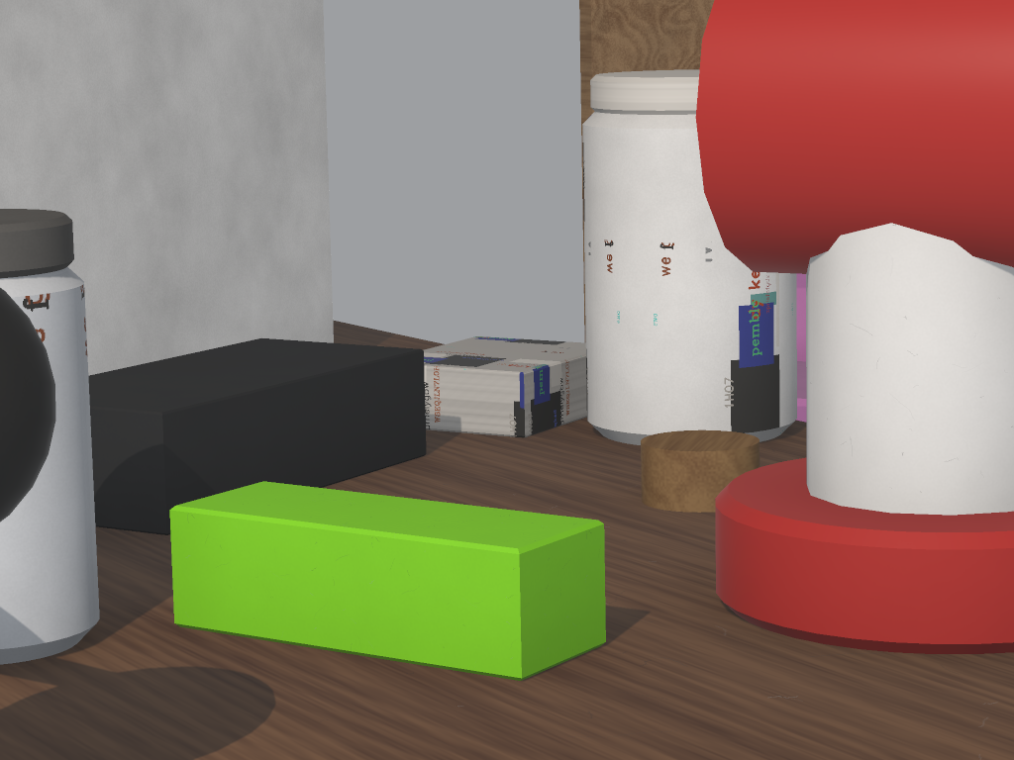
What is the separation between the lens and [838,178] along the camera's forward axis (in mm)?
732

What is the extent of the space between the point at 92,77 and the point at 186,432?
8.66 inches

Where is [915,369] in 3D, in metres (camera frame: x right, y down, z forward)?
(0.117, -0.003, 0.739)

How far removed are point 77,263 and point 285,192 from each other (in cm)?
17.7

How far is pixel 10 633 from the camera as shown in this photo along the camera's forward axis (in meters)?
0.729

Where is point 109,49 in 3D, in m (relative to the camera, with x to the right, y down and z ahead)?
(-0.165, -0.137, 1.073)

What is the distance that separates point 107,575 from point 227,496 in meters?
0.083

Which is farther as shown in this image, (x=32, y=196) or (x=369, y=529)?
(x=32, y=196)

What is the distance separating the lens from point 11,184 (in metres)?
1.014

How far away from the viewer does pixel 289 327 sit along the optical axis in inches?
48.24

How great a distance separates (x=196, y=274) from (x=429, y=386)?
0.414 ft

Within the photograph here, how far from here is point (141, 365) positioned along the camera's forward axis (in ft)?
3.295

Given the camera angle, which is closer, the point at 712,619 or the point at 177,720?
the point at 177,720

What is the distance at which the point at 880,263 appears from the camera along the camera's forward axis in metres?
0.739

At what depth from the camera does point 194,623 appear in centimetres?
76.9

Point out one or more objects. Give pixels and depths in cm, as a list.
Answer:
- jar (672, 279): 103.0 cm
- cylinder (693, 467): 92.0 cm

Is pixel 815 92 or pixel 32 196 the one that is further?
pixel 32 196

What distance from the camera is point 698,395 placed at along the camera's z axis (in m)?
1.036
